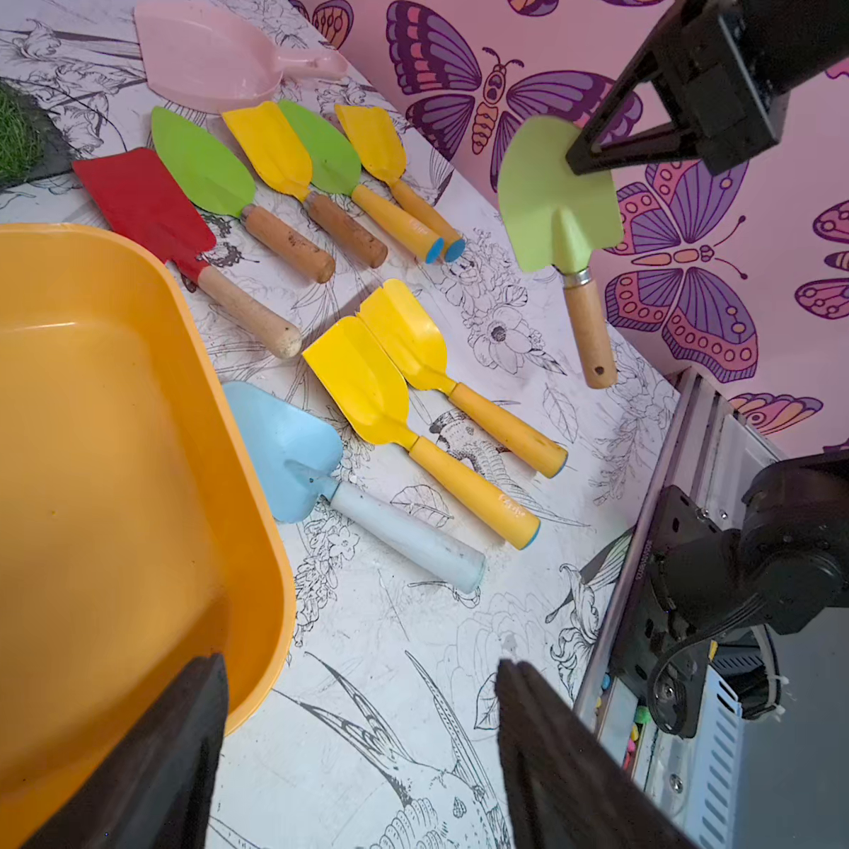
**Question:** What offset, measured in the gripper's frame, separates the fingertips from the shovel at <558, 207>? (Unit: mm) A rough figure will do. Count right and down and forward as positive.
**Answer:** [+131, -61, +283]

